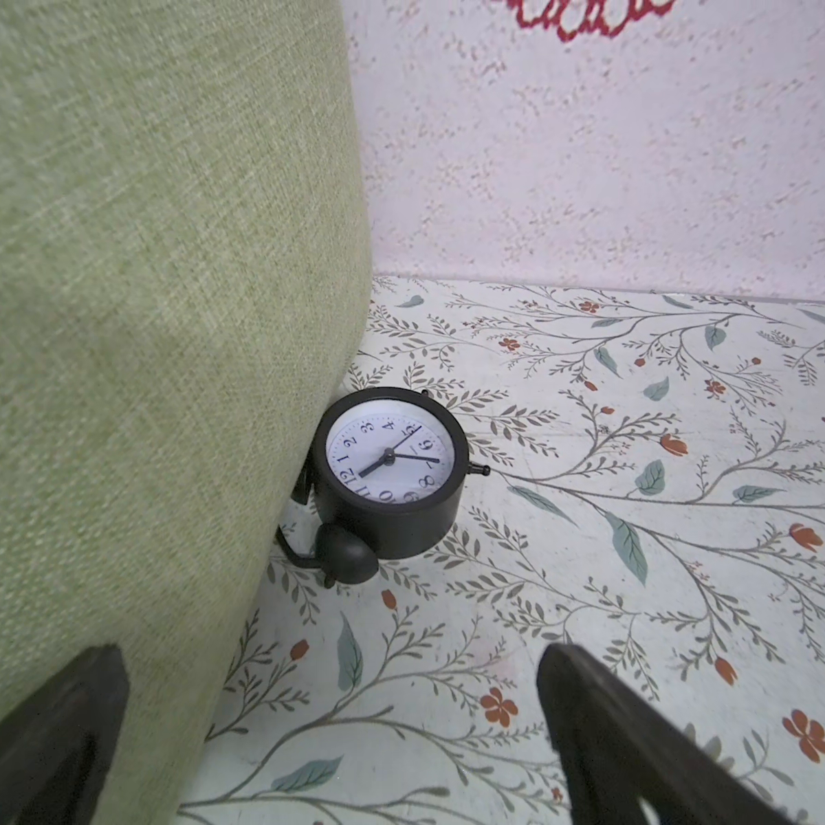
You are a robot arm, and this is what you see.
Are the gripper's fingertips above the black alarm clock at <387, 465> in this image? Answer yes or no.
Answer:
No
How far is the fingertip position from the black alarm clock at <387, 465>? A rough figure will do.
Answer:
17 centimeters
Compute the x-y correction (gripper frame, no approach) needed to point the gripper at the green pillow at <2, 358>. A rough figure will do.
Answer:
6 centimeters left, 6 centimeters up
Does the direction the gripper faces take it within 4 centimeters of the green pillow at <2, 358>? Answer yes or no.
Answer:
No
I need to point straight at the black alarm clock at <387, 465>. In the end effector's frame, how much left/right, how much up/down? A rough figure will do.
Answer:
2 centimeters right, 5 centimeters down
